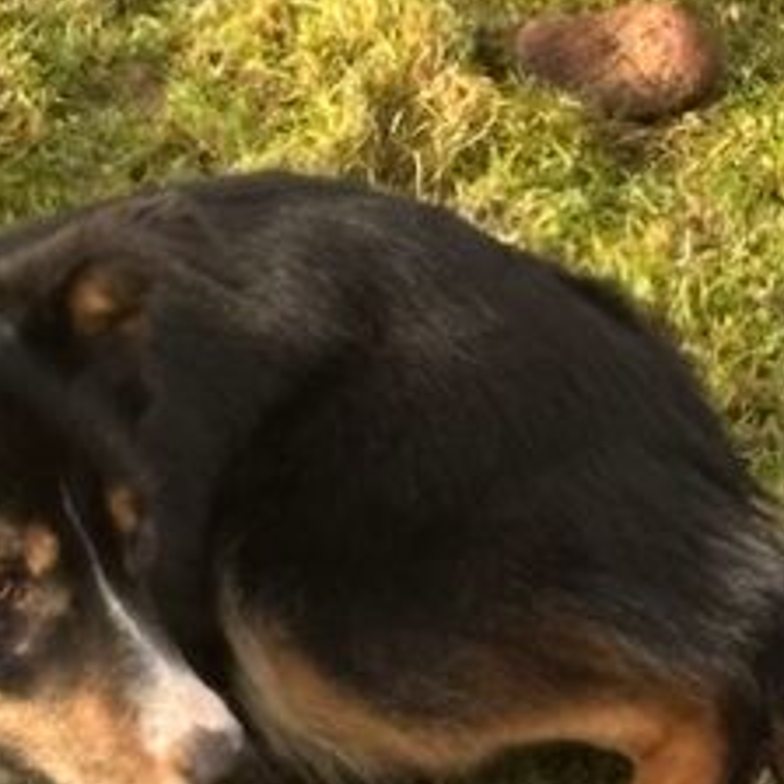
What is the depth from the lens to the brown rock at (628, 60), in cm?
535.5
